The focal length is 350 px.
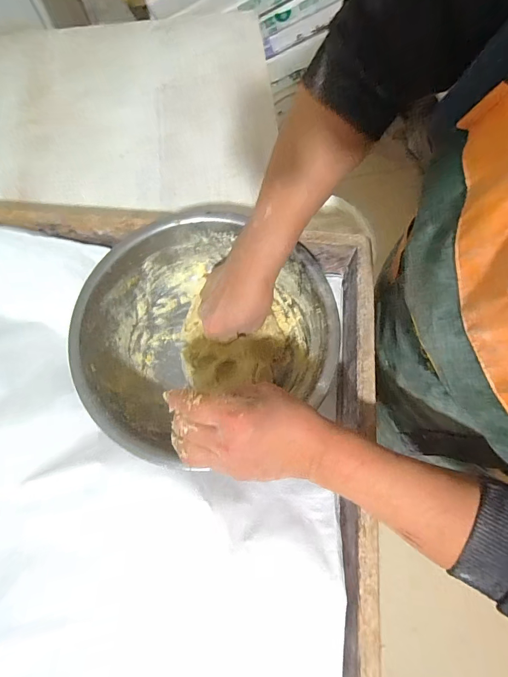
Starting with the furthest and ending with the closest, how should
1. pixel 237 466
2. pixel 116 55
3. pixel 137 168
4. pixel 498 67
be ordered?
pixel 116 55 → pixel 137 168 → pixel 237 466 → pixel 498 67

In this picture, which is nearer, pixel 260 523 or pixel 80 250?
pixel 260 523

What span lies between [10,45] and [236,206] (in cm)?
51.0

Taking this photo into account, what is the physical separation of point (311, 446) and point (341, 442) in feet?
0.075

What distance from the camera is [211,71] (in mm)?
597

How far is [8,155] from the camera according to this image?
0.527m

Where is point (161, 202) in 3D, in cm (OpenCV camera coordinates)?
(-13.2, -19.6, 50.1)

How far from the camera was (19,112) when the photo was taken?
54.8 cm

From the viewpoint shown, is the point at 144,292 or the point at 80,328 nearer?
the point at 80,328

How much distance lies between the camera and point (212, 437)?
266 mm

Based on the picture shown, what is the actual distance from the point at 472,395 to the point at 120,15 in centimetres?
162.5

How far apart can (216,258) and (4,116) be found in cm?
43.8

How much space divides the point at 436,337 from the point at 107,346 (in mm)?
326

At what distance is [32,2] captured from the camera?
2.691ft

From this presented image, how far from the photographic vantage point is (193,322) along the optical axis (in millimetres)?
410

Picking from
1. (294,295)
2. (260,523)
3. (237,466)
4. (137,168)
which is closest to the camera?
(237,466)

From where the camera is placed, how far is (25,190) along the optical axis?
506mm

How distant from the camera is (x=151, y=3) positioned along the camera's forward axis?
0.909 meters

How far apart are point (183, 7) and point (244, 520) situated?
1203 mm

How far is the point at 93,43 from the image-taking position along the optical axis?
59.0cm

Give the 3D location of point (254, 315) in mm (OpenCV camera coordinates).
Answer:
(1, -23, 352)

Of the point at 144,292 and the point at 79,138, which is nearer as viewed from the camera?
the point at 144,292

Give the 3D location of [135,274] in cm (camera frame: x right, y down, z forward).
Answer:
(-13.7, -7.4, 40.3)
